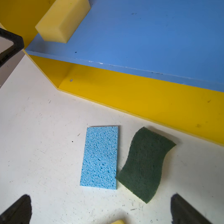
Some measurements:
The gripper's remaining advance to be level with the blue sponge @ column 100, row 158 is 17 centimetres.
